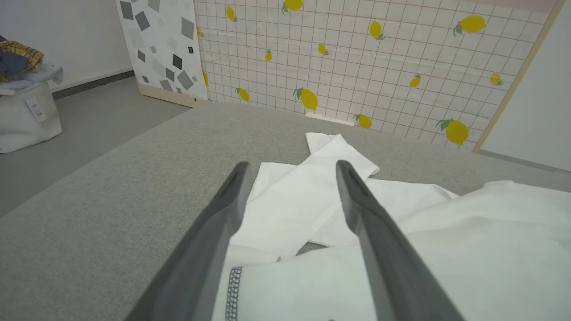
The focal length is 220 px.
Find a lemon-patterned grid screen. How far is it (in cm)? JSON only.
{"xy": [356, 67], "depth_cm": 81.6}
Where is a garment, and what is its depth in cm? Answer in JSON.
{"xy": [446, 249], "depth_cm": 19.0}
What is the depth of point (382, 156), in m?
0.35
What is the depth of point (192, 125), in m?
0.41
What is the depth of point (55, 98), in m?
1.27
